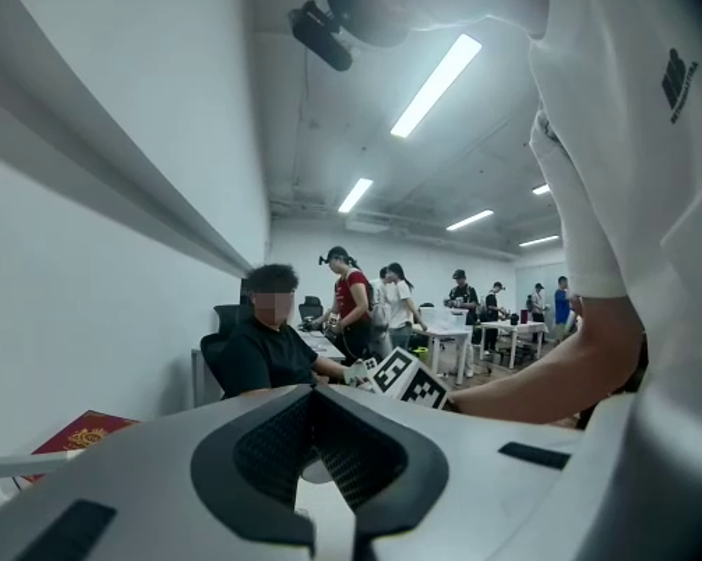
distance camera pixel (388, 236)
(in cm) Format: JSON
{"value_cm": 569.9}
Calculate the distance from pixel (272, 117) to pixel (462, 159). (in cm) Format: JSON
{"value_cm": 316.5}
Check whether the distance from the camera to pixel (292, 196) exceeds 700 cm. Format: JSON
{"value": false}
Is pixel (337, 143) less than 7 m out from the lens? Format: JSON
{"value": true}
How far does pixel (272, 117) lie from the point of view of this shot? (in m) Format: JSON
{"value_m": 2.149}
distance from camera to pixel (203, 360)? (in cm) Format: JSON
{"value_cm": 116.7}
